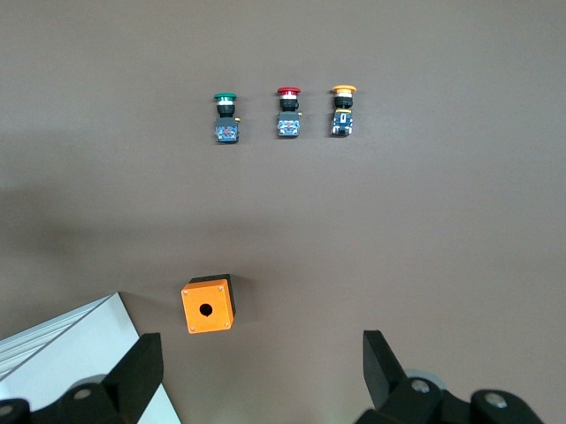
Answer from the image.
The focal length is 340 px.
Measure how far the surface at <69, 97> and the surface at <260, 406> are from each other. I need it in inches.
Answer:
Roughly 26.2in
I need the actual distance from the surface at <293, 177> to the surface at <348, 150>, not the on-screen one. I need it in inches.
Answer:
Roughly 4.1in
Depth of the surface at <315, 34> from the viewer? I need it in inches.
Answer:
Roughly 22.2in
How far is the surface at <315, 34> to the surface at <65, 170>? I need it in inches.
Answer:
Roughly 19.4in
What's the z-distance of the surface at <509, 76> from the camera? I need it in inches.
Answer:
Roughly 22.5in
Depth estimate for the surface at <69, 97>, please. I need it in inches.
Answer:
Roughly 22.9in
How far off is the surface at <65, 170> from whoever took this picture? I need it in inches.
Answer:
Roughly 23.6in
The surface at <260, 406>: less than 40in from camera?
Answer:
Yes
